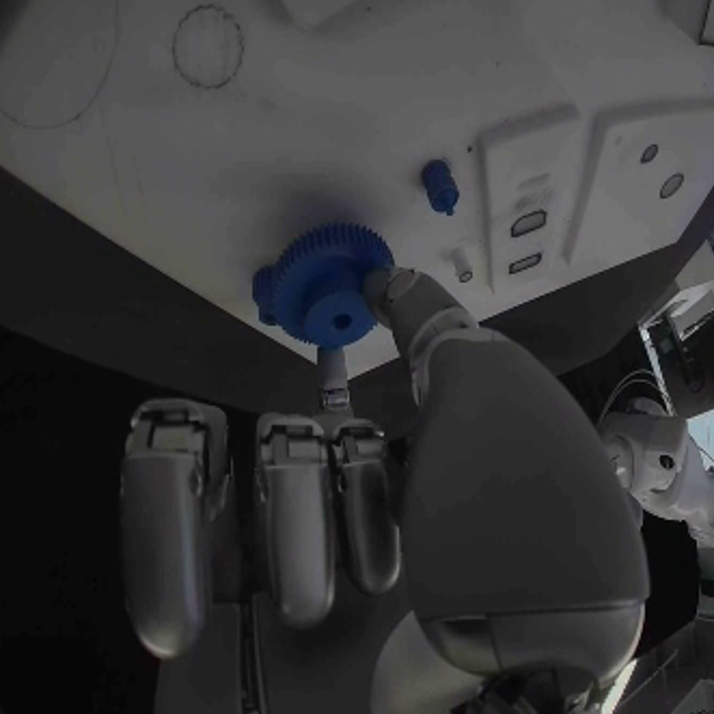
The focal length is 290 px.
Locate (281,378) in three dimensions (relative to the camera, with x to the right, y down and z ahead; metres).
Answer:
(-0.072, 0.016, 0.274)

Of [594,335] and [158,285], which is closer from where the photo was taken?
[158,285]

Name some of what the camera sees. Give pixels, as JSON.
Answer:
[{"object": "blue gear", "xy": [322, 287]}]

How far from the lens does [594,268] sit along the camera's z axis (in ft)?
0.654

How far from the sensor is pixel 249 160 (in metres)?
0.103

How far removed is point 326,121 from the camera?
0.318ft

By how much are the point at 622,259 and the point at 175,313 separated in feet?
1.173

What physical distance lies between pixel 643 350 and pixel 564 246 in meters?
1.405

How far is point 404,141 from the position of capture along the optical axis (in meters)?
0.108

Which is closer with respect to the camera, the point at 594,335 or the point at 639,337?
the point at 594,335

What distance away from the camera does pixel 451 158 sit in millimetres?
116

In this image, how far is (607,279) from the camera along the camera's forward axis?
22.3 centimetres

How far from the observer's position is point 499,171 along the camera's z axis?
0.374 ft

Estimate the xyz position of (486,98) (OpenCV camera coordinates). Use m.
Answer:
(0.048, -0.085, 0.092)

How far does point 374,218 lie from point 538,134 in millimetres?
84

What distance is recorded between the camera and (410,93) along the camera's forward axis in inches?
3.59

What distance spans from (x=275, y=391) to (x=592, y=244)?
306mm

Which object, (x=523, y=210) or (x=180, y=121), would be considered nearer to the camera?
(x=180, y=121)
